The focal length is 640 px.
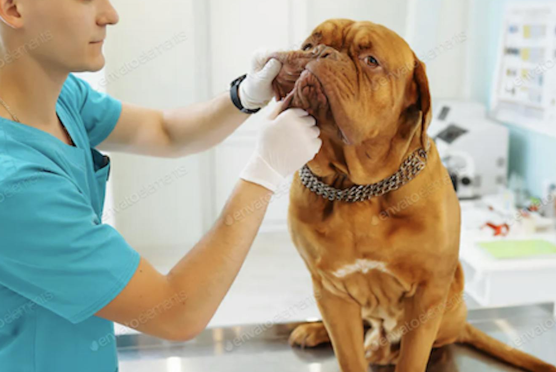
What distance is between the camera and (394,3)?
16.3 feet

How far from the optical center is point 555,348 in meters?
1.58

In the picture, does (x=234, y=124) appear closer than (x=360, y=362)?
No

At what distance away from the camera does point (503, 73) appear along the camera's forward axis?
399 cm

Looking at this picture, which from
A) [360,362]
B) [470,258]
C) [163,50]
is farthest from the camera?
[163,50]

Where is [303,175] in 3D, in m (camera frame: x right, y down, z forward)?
(0.05, -0.02, 1.24)

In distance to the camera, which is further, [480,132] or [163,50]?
[163,50]

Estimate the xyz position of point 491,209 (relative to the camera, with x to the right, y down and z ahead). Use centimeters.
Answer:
(116, 13, 347)

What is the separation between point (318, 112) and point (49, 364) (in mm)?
651

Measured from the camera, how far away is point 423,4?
461cm

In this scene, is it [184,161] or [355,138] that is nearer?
[355,138]

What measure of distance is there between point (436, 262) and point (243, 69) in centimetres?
431

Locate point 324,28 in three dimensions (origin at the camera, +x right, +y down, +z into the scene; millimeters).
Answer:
(82, -280, 1138)

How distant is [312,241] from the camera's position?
1213 millimetres

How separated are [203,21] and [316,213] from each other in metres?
4.21

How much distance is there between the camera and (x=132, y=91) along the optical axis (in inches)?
190

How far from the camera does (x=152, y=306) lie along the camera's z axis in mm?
1072

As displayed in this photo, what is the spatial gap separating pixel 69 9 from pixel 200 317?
58 centimetres

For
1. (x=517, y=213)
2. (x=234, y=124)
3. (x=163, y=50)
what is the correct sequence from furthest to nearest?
1. (x=163, y=50)
2. (x=517, y=213)
3. (x=234, y=124)

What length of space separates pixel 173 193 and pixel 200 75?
3.24ft

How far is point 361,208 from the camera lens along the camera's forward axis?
1161 mm

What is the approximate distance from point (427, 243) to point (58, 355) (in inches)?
27.3

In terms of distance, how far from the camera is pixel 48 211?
0.99 meters
